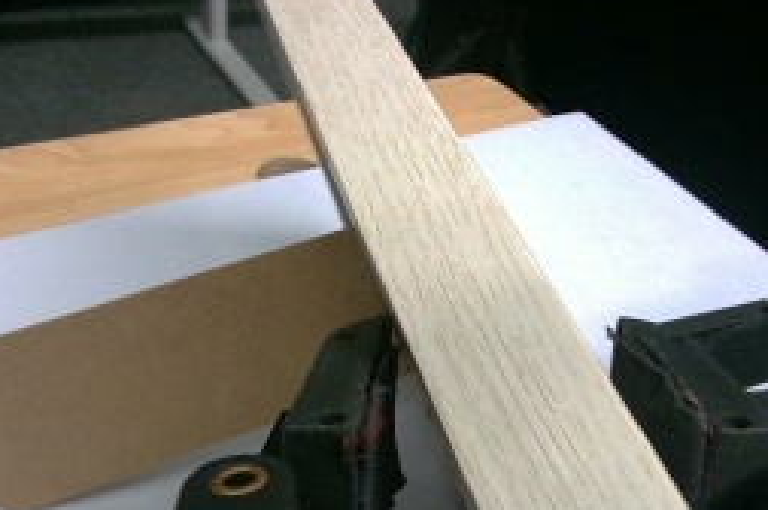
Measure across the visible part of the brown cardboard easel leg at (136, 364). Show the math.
Physical span ≈ 5.8 cm
Opposite edges: (118, 303), (166, 459)
Span in the image = √((166 - 118)² + (459 - 303)²) = 163 px
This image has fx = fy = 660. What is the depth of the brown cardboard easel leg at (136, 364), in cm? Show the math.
Depth = focal length · physical span / span in the image = 660 · 5.8 / 163 = 23.5 cm
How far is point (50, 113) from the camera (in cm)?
135.8
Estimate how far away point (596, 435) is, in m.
0.075
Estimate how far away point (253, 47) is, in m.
1.711
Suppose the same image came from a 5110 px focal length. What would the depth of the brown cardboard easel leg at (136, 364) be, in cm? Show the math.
Depth = focal length · physical span / span in the image = 5110 · 5.8 / 163 = 181.8 cm
